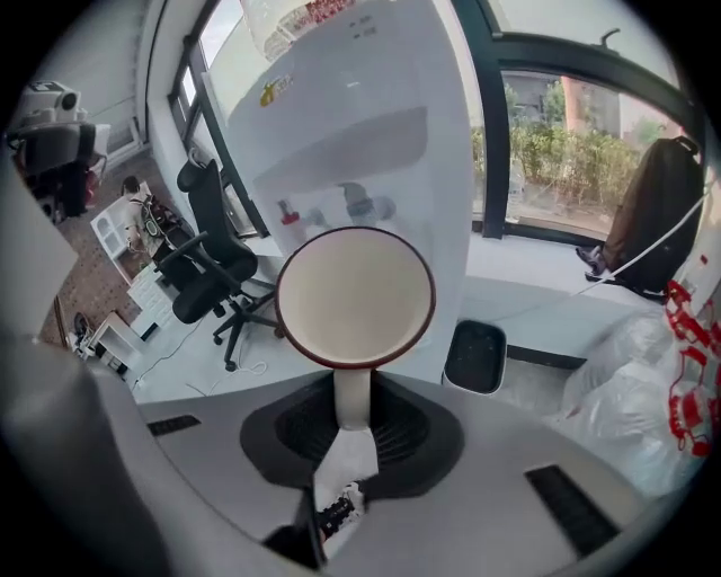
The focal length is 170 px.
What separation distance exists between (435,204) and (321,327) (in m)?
0.13

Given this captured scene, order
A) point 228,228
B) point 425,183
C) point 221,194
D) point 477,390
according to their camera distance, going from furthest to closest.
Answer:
point 228,228 → point 221,194 → point 477,390 → point 425,183

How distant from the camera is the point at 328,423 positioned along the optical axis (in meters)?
0.08

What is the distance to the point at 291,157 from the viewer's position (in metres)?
0.15

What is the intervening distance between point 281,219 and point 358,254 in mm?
202

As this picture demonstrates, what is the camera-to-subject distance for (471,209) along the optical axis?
11.4 cm

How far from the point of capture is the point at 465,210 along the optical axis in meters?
0.12

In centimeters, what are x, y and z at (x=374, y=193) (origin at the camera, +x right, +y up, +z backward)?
(1.4, 9.4, -16.1)

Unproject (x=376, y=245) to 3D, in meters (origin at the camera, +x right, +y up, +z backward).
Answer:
(0.010, 0.025, -0.101)

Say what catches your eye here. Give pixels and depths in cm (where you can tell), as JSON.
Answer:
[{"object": "cup", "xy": [355, 294], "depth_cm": 9.8}, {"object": "water dispenser", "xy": [372, 113]}]

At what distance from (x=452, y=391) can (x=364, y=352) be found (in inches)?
1.87

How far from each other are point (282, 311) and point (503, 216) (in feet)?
2.35

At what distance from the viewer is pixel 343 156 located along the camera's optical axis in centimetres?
13.7

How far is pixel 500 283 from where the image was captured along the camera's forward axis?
393mm

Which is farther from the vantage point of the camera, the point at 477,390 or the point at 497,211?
the point at 497,211

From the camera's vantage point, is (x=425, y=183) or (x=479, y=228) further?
(x=479, y=228)

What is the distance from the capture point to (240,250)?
84.5 cm

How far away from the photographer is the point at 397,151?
0.12m
